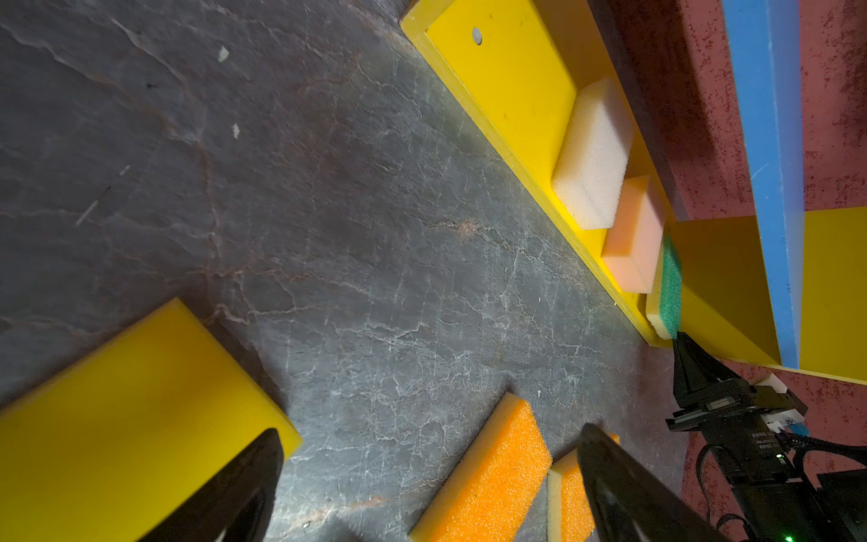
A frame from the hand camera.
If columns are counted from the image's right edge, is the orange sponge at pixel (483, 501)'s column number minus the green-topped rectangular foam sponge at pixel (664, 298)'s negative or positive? Positive.
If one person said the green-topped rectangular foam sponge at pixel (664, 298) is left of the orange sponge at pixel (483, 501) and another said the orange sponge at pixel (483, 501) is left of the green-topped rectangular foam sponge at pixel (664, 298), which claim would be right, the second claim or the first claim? The second claim.
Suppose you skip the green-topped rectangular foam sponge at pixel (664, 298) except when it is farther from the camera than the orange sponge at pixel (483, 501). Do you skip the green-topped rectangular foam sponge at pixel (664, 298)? No.
